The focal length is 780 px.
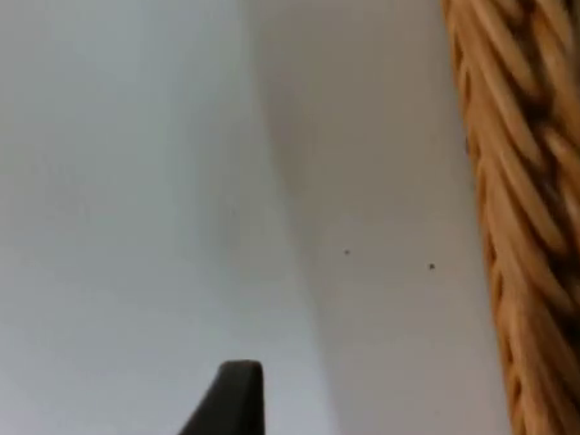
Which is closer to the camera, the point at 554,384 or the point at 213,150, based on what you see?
the point at 554,384

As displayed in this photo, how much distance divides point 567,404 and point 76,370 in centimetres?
10.2

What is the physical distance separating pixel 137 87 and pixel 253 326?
0.196ft

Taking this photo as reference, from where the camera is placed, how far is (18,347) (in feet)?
0.563

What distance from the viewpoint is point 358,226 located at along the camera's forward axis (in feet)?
0.605

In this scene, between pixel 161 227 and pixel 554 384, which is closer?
pixel 554 384

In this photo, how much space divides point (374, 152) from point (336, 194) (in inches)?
0.53

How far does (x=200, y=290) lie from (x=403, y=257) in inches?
1.91

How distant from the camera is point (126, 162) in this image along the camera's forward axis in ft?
0.568

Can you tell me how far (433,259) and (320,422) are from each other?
0.047 meters

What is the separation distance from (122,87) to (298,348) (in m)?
0.071

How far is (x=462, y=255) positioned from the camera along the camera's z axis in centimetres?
19.0

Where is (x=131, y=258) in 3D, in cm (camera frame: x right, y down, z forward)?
(-3.5, 0.9, 17.5)

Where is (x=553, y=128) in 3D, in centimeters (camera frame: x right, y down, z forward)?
(4.3, -1.5, 13.0)

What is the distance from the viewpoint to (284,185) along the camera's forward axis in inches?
7.10

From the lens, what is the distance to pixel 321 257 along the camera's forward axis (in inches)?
7.21

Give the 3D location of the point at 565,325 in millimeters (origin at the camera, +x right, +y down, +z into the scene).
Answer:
(46, 18, 133)

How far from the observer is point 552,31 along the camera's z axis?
0.423ft

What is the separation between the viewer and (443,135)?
0.187 m

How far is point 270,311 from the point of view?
18.2cm
